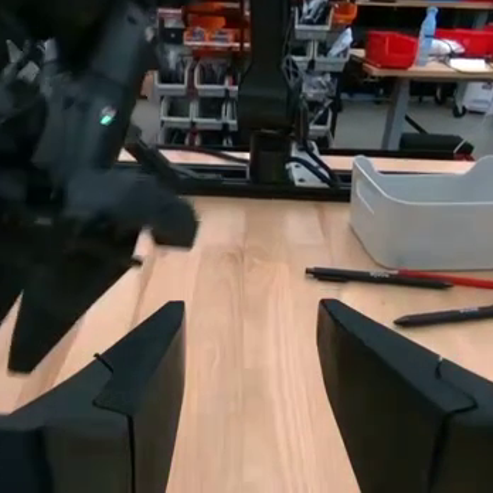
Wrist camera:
How far does the TCP still need to travel forward to reach the level of the white bin near (435,221), in millimeters? A rough figure will do. -> 326 millimetres from the fingertips.
Forward gap along the tool axis between gripper tips and the red pencil near (463,281), in millimeters? A rough figure will do. -> 316 millimetres in the pointing direction.
Check: the white bin near (435,221) lies to the left of the end effector? Write 1 for yes and 0 for no. -> 0
How far does the red pencil near (463,281) sit to either side of the jaws, in millimeters? A rough figure will do. -> Maybe 246 millimetres to the right.
